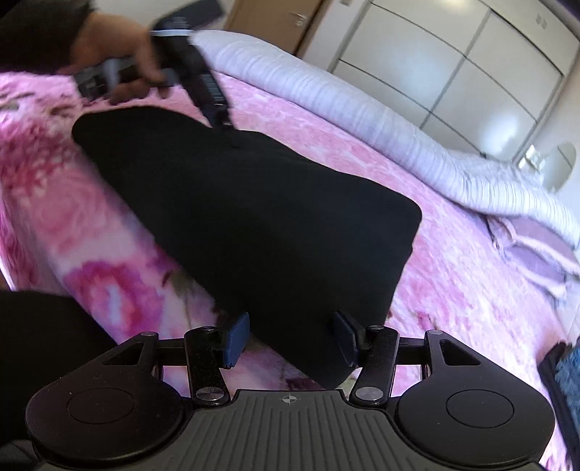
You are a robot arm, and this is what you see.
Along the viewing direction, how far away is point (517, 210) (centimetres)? 58.4 centimetres
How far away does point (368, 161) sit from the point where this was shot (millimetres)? 572 millimetres
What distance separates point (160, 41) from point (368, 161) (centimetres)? 50.3 centimetres
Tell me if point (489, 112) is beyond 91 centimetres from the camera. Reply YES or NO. YES
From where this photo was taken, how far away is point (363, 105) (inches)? 26.9 inches
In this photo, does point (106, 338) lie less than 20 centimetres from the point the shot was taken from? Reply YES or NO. YES
